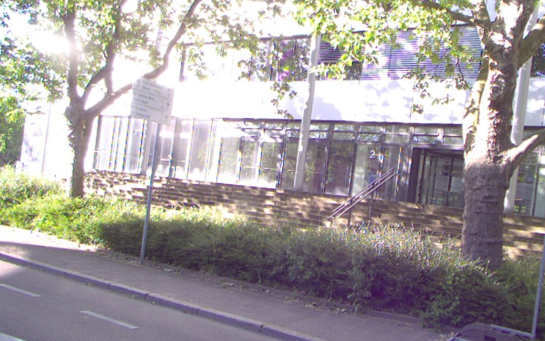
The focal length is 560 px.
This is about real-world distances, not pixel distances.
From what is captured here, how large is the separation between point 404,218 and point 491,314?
29.9 ft

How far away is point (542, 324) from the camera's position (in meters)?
7.19

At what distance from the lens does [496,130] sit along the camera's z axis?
8.48 m

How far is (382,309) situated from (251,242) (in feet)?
10.3

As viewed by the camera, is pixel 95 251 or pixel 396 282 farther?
pixel 95 251

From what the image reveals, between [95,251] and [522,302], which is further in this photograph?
[95,251]

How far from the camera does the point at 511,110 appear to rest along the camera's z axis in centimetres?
852

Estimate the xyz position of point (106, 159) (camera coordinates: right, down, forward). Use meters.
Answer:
(-9.87, -0.56, 34.44)

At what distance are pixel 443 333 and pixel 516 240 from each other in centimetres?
777

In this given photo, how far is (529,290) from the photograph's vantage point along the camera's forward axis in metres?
8.15

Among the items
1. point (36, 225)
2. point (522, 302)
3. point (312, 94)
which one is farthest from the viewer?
point (312, 94)

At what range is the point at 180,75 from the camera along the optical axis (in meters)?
30.4

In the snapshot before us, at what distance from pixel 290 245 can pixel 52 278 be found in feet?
13.4

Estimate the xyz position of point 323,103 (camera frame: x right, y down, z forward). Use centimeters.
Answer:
(227, -277, 2478)

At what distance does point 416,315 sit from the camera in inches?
323

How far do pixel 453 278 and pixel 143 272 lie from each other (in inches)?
225

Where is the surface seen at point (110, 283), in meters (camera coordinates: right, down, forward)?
(-2.64, 1.78, 9.26)

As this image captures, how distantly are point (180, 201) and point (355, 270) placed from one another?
13.3 meters

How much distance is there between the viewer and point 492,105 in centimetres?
849

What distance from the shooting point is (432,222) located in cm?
1614

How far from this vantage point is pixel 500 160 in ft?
27.6

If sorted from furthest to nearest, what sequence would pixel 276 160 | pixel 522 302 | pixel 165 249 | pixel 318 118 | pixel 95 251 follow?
pixel 276 160
pixel 318 118
pixel 95 251
pixel 165 249
pixel 522 302

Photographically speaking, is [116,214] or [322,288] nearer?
[322,288]
